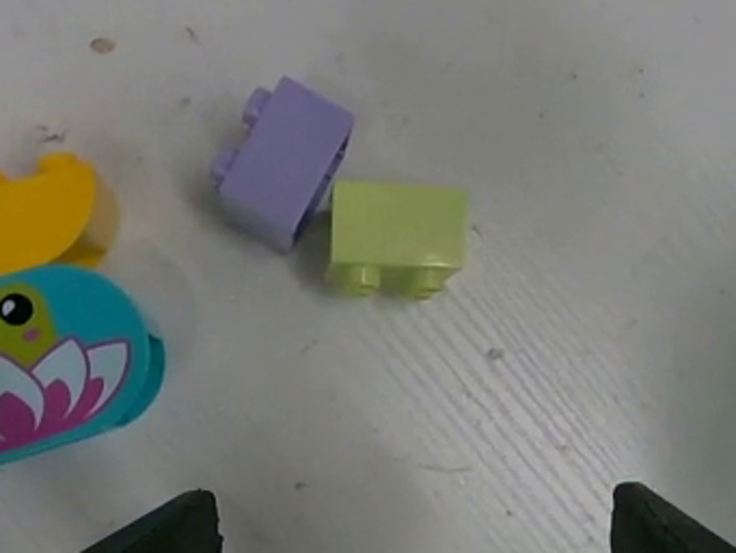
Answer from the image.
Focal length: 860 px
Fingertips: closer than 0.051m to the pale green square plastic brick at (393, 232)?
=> nope
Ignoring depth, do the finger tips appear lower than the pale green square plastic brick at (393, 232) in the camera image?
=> yep
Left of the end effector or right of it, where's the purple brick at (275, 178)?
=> left
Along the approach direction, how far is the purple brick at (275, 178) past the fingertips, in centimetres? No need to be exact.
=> approx. 8cm
